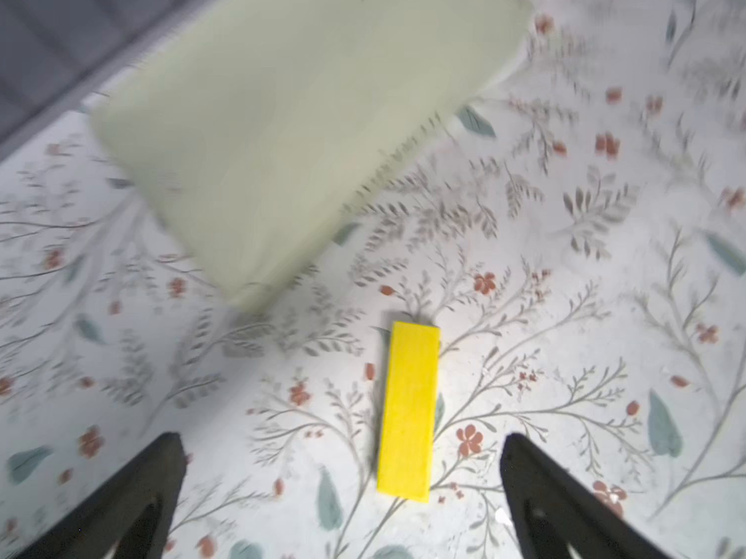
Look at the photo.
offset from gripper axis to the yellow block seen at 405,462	Right: 4 cm, down: 10 cm.
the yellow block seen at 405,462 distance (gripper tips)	12 cm.
